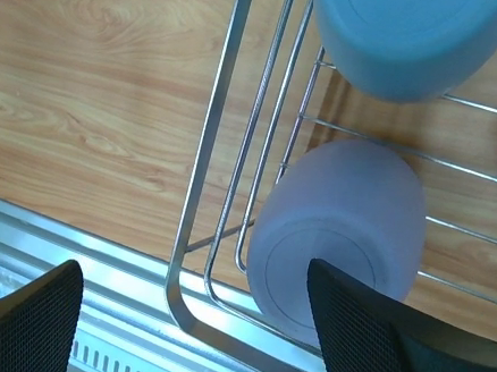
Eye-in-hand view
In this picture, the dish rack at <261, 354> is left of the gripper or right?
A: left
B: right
B
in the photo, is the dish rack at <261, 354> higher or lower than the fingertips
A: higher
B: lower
B
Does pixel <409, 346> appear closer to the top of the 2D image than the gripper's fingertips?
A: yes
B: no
B
